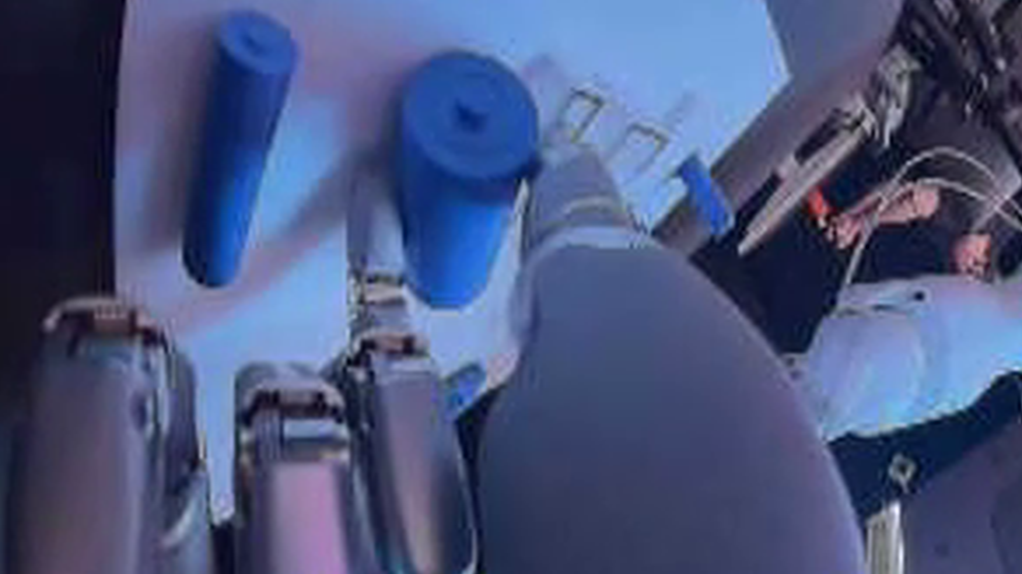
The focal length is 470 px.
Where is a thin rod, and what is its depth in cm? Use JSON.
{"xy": [236, 148], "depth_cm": 7.7}
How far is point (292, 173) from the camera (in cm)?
11.4
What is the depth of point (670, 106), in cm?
21.3
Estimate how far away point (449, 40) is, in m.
0.111
